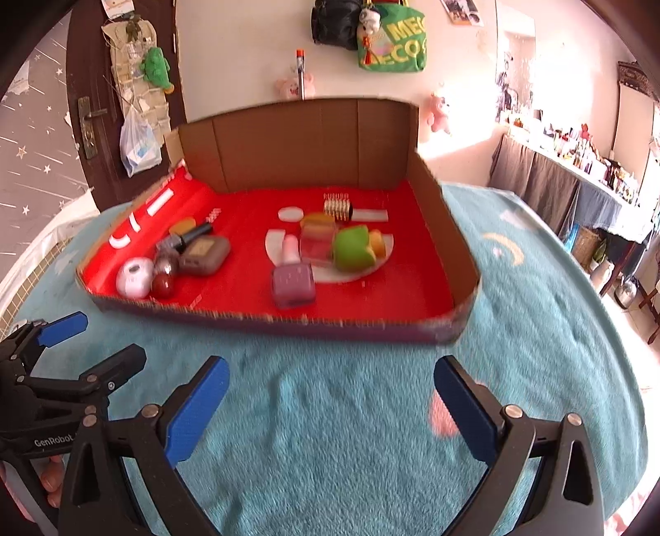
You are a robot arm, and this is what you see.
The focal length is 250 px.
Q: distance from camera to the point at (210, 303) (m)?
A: approximately 0.206 metres
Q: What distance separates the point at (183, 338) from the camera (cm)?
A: approximately 18.4 centimetres
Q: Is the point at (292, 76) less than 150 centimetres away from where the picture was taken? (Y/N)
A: Y
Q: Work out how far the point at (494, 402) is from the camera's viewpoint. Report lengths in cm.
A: approximately 6.8 centimetres
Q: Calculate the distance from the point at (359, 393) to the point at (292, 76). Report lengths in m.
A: approximately 1.374 metres
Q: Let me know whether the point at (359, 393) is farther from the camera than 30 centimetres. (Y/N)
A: N
